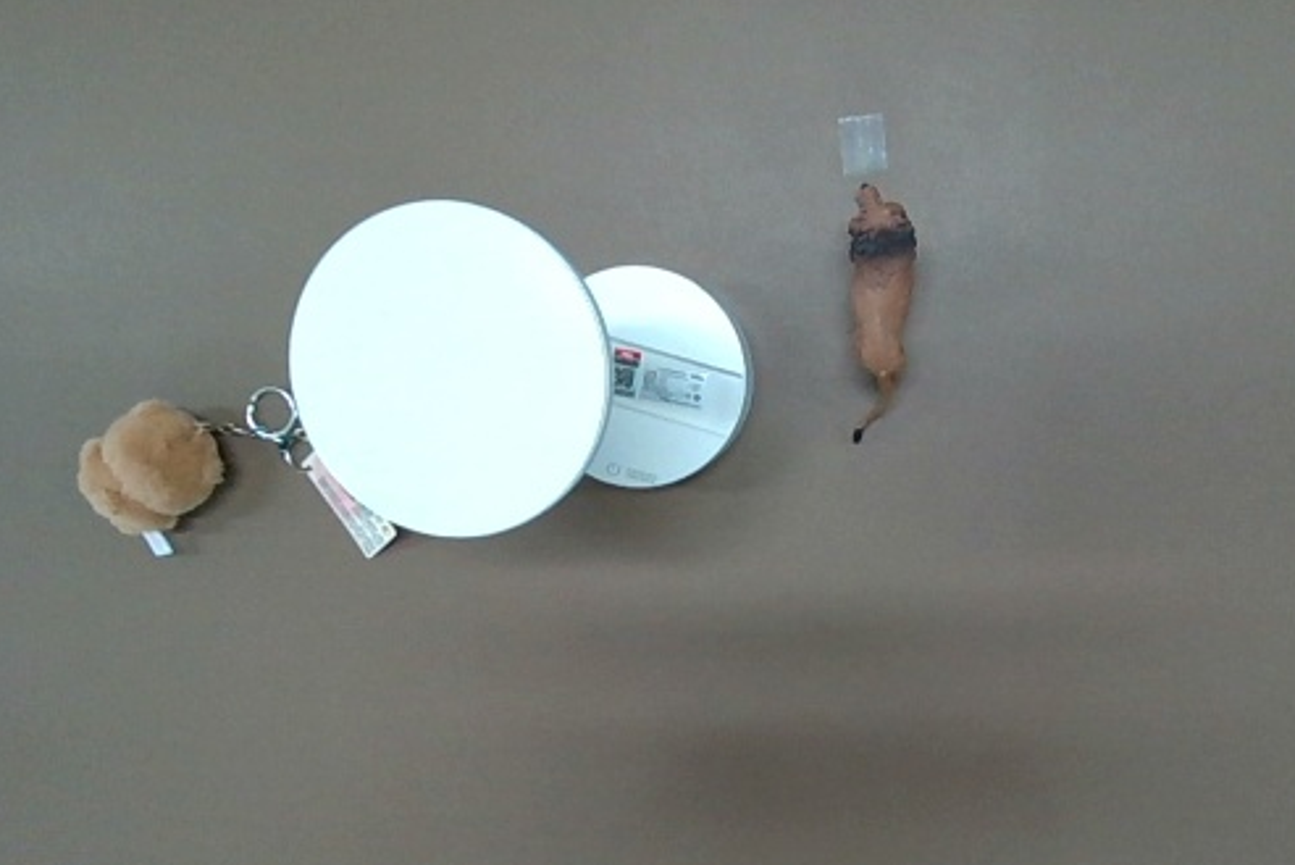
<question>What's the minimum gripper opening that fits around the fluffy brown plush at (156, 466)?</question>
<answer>0.075 m</answer>
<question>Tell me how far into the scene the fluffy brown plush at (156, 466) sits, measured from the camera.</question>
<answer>0.565 m</answer>
